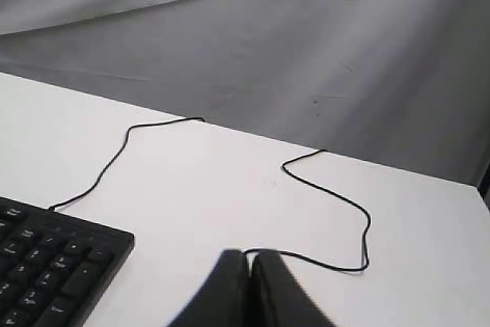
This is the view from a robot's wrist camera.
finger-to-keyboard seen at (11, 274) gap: 282 millimetres
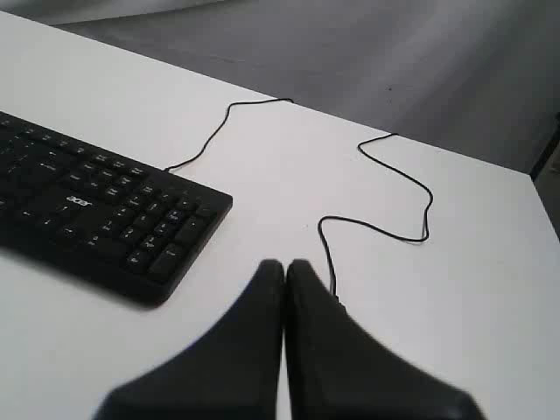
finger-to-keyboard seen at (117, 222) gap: 275 millimetres
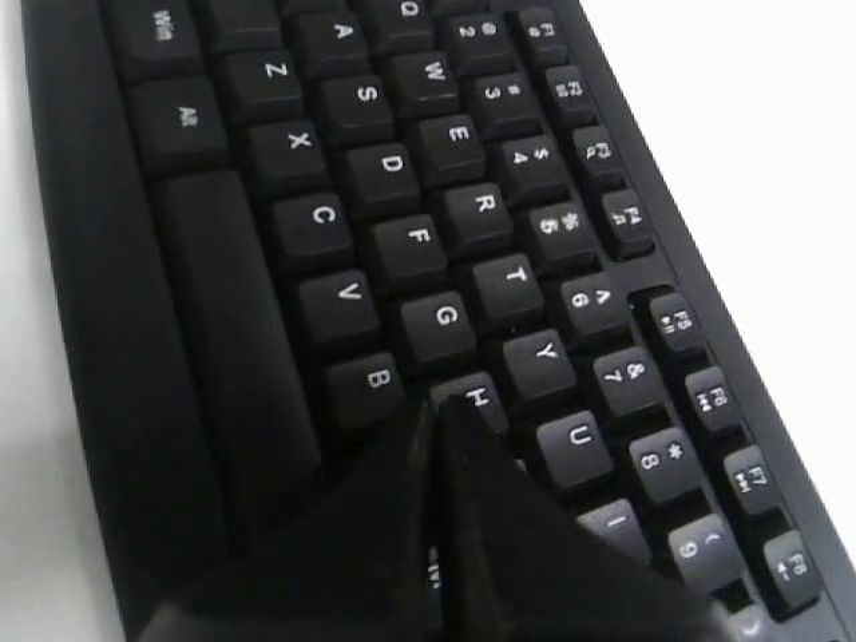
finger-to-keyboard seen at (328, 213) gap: 60 millimetres
